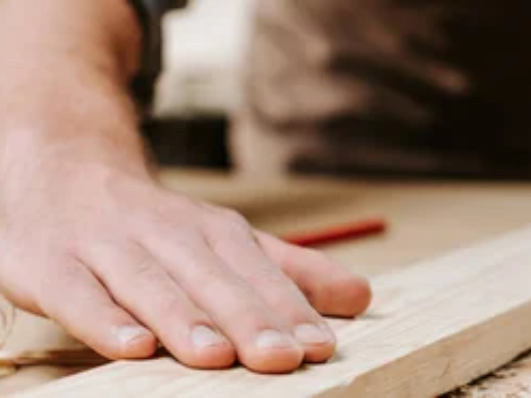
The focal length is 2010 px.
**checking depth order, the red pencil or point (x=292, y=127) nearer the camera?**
red pencil

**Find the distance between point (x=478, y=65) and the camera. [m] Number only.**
1.43

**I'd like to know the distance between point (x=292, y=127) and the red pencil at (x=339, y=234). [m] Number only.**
0.49

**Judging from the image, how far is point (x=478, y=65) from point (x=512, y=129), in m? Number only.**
0.07

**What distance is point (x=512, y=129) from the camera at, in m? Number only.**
1.48

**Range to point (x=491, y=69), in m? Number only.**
1.43

